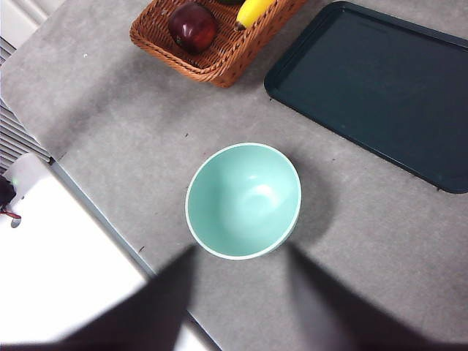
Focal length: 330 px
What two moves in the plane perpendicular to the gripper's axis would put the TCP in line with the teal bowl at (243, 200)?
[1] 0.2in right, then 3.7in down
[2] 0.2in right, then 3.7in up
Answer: 1
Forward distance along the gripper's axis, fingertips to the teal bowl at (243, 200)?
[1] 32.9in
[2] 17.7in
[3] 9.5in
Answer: 3
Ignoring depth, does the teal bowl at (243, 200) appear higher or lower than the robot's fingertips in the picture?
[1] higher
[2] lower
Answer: 1
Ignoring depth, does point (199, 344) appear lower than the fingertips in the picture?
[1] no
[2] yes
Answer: 2
